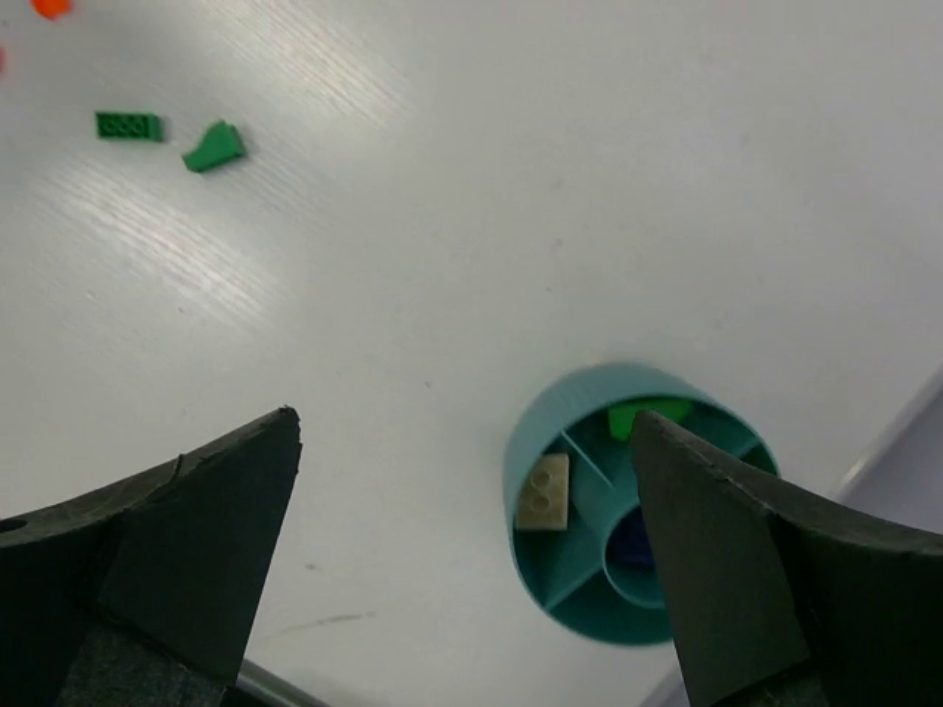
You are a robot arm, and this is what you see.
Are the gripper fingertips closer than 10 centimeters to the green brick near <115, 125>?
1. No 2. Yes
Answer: 1.
